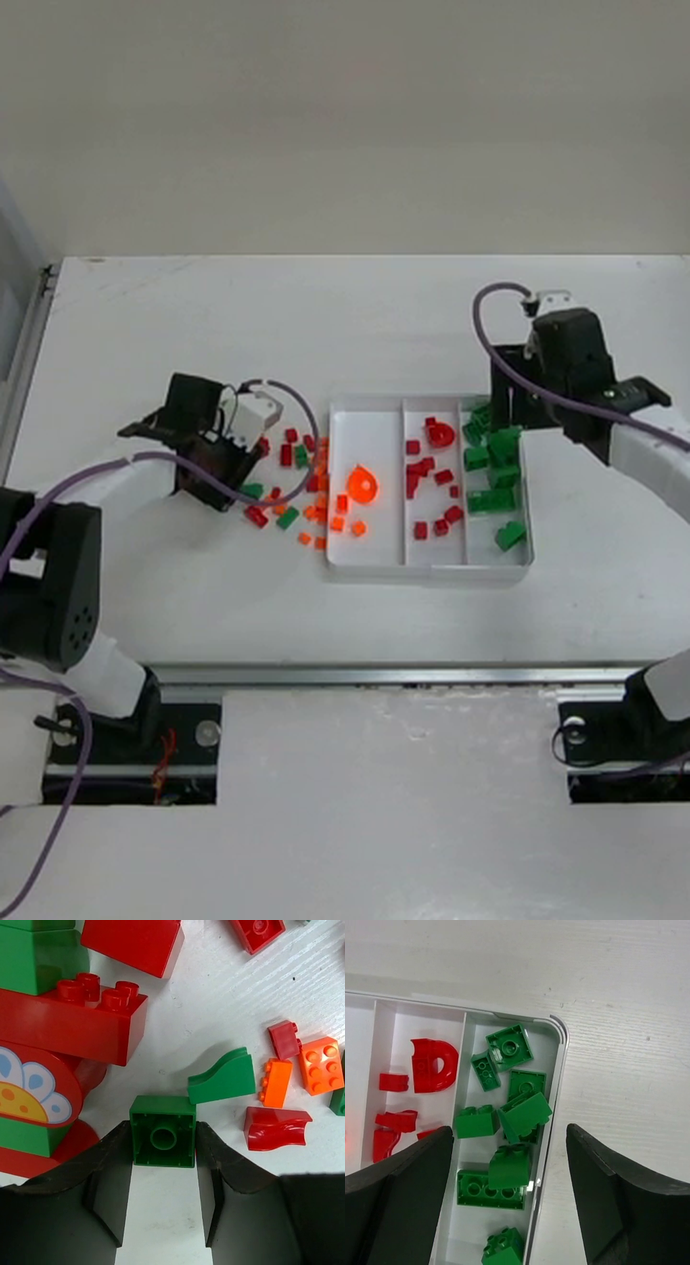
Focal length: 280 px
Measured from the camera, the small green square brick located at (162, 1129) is fourteen centimetres away.
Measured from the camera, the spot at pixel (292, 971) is twelve centimetres away.
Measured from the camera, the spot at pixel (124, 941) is ten centimetres away.
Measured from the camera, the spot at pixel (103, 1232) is eight centimetres away.
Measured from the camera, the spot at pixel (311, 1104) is fifteen centimetres away.
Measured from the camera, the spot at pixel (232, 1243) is six centimetres away.
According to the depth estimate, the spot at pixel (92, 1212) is seven centimetres from the camera.
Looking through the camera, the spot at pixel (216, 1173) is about eight centimetres away.
